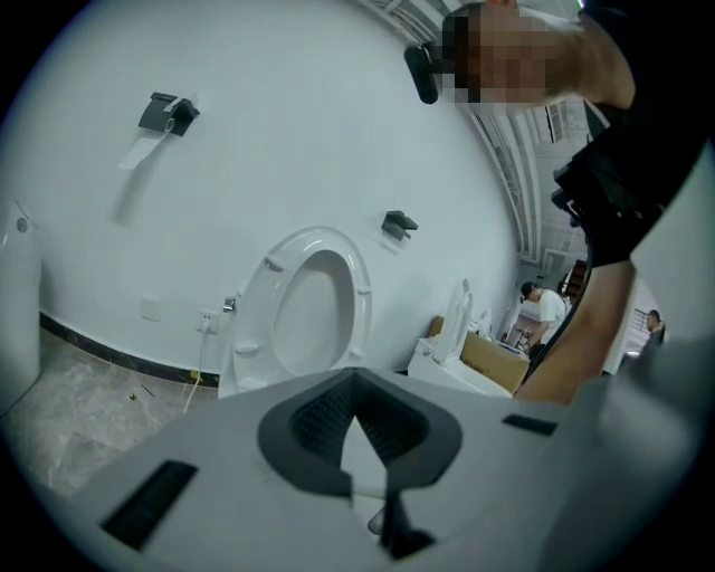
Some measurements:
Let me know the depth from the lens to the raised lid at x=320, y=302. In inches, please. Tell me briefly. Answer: Its depth is about 17.8 in.
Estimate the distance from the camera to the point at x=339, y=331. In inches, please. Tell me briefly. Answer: I'd say 18.2 in.
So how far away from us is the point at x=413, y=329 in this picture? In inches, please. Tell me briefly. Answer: About 50.9 in from the camera.
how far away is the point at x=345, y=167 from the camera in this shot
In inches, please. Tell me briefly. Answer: 27.0 in, roughly.
